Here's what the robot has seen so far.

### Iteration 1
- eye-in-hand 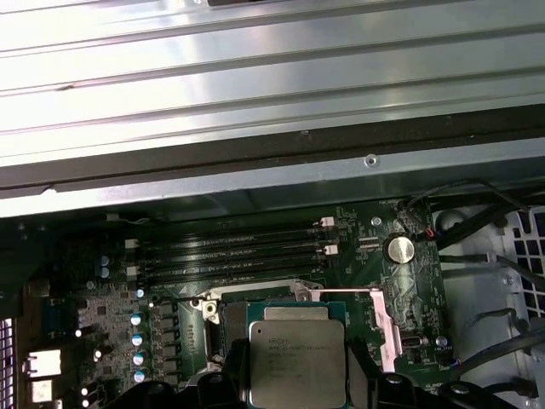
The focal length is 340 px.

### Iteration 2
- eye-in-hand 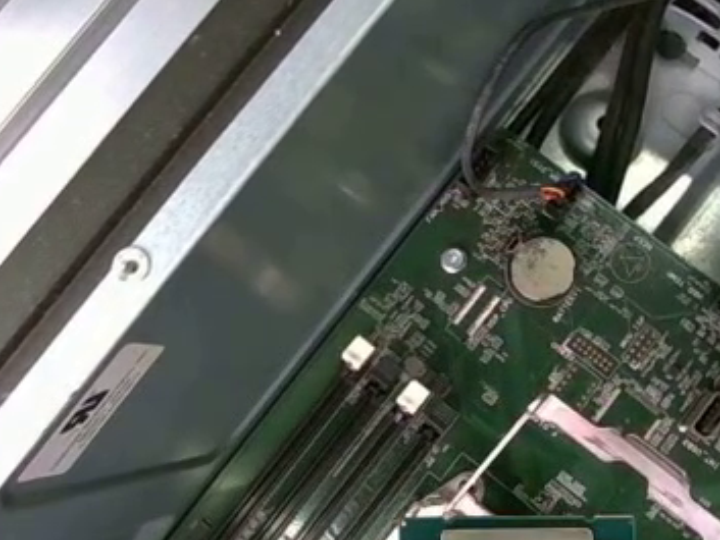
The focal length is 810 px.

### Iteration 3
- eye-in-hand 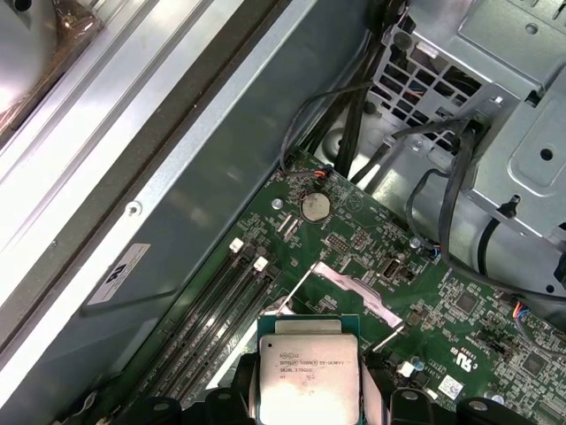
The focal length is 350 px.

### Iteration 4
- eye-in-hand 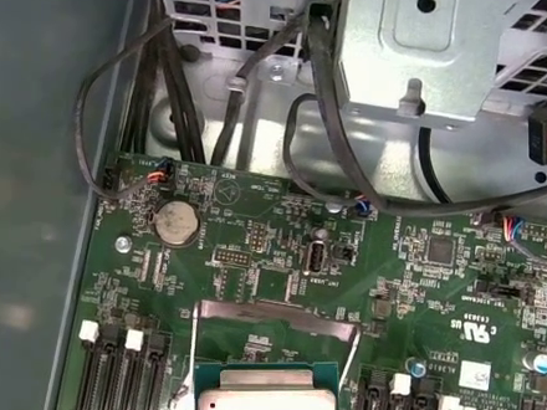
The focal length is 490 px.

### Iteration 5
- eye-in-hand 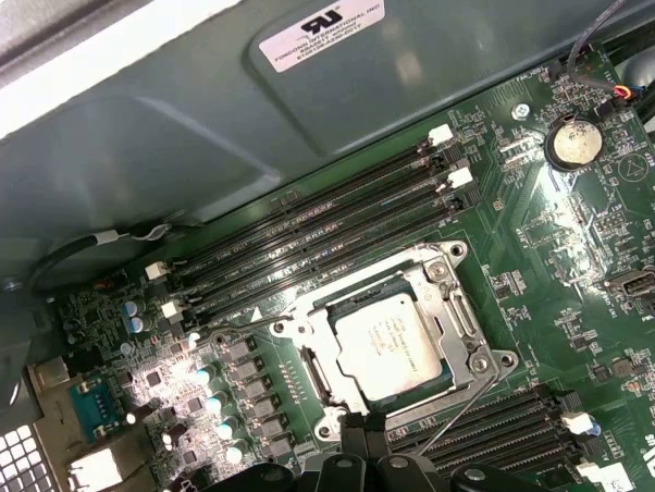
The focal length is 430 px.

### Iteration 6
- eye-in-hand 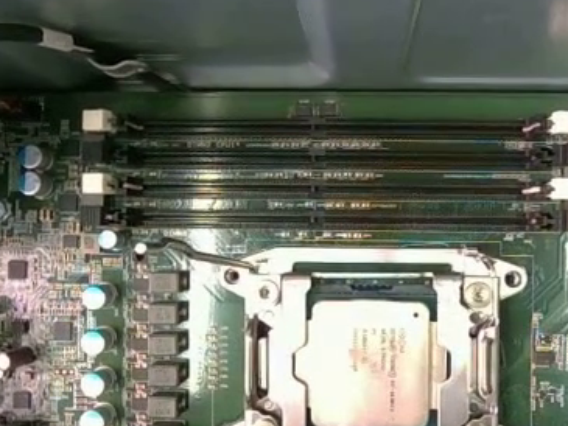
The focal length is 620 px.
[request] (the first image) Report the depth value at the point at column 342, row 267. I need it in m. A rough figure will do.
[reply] 0.26
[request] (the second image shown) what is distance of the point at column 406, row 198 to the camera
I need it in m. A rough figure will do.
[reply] 0.24
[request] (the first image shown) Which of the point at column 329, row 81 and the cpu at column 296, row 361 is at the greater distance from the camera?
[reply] point at column 329, row 81
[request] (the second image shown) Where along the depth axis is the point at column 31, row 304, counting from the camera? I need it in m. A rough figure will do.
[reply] 0.11
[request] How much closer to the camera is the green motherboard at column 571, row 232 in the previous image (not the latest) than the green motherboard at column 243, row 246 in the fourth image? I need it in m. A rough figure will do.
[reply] 0.04
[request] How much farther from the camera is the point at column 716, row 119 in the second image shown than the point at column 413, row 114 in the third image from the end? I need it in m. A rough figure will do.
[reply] 0.10
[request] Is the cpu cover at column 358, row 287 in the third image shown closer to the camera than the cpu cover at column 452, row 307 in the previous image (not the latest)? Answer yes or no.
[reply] No
